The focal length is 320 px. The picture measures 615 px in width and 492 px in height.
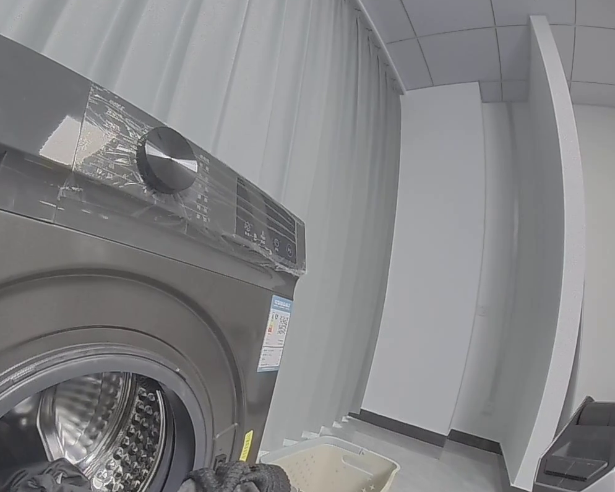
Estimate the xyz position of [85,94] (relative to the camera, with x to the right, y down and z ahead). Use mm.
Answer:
(-161, -127, 203)

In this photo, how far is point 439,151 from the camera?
2752 millimetres

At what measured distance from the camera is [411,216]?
2690 millimetres

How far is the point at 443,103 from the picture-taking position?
284.5 centimetres

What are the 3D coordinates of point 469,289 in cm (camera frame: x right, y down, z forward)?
(122.1, 28.6, 237.9)

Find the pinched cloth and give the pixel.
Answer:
[232,476]

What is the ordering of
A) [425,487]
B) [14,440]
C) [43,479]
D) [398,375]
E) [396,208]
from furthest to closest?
[396,208]
[398,375]
[425,487]
[14,440]
[43,479]

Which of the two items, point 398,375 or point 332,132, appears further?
point 398,375

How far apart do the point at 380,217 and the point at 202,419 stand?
2.185m

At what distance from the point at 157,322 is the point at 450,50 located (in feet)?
10.007

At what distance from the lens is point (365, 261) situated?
216.4 centimetres

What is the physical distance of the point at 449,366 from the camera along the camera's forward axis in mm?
2265

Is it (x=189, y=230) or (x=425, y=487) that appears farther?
(x=425, y=487)

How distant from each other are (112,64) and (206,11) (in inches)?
18.81

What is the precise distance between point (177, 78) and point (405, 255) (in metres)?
2.162

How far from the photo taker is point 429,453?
6.205 feet

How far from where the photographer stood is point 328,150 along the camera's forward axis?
5.553 ft

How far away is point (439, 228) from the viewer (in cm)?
258.4
